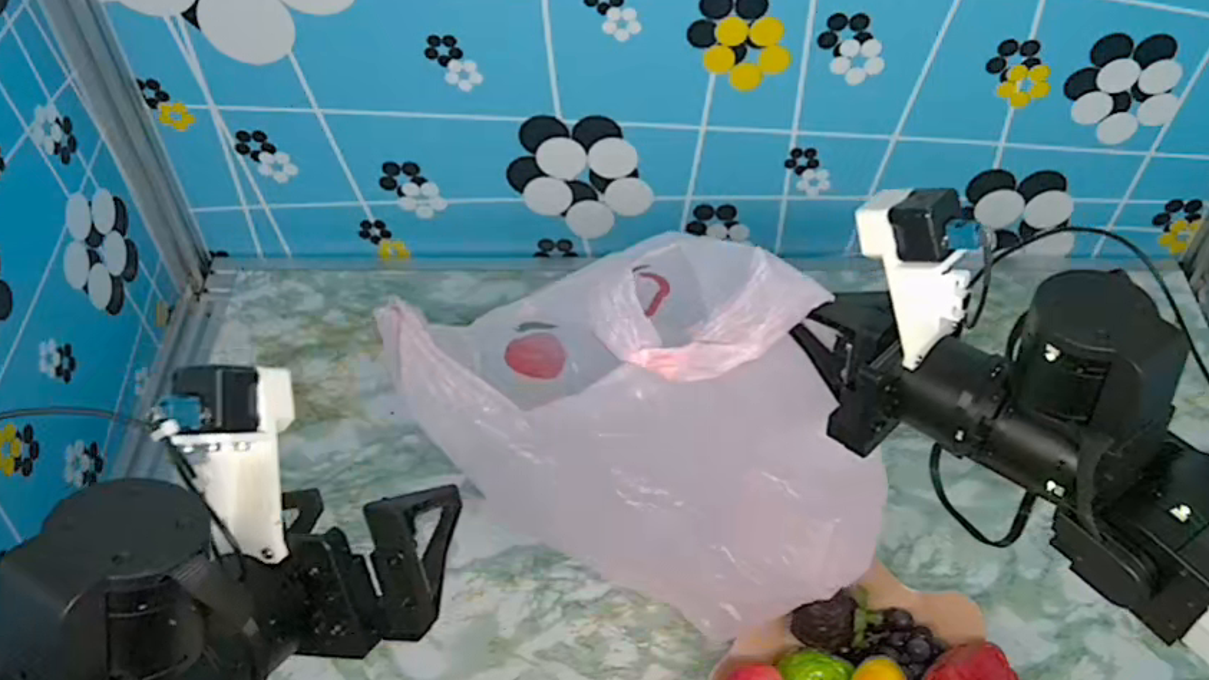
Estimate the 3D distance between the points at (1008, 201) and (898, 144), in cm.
16.0
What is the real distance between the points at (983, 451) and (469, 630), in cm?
54.6
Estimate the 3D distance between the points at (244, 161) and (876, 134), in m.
0.692
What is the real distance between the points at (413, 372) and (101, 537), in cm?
39.9
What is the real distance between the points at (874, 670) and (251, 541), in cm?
51.6
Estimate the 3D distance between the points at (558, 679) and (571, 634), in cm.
4.2
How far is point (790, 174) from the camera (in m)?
1.186
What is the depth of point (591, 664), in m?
0.924
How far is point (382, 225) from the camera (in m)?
1.236
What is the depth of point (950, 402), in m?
0.567
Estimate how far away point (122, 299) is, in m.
1.136
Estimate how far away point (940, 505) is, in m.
0.620
